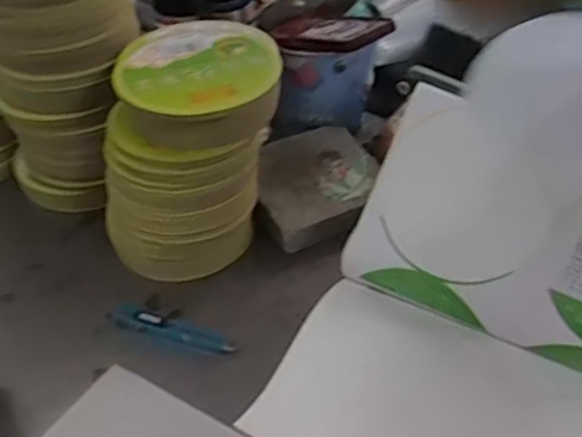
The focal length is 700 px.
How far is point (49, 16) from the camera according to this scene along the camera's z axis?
66.1cm

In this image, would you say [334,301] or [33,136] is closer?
[334,301]

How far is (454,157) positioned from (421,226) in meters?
0.068

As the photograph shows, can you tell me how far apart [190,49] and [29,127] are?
214 millimetres

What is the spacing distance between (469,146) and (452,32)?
38.4 centimetres

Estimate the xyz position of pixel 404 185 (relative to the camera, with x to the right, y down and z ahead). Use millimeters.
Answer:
(102, -29, 626)

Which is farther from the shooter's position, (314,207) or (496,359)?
(314,207)

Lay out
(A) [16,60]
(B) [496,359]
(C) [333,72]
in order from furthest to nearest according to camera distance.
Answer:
1. (C) [333,72]
2. (A) [16,60]
3. (B) [496,359]

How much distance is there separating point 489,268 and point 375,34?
0.999 feet

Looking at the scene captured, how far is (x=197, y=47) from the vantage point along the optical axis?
647mm

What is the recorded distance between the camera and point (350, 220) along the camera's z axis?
2.336ft

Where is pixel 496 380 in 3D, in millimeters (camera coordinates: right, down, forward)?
(178, 140, 603)

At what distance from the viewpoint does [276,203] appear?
73.0cm

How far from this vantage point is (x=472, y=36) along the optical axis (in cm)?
90.9

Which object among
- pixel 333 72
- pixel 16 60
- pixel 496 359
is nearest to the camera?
pixel 496 359

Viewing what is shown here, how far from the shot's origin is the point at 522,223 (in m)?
0.578

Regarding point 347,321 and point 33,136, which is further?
point 33,136

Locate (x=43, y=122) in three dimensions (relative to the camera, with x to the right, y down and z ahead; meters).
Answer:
(-0.256, -0.099, 0.732)

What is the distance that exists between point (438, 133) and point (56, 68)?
37.6 centimetres

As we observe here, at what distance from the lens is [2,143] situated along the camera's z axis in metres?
0.766

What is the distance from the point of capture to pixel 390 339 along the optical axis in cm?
63.0

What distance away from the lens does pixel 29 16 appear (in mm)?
663

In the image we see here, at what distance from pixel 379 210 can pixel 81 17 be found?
1.086 feet
